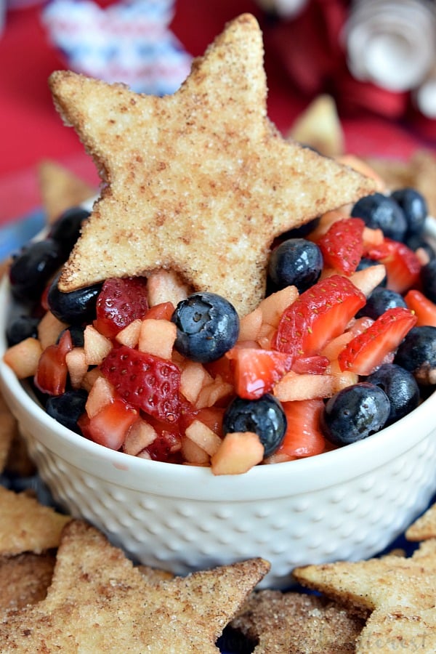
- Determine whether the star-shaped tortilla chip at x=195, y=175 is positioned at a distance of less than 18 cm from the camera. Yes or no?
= No.
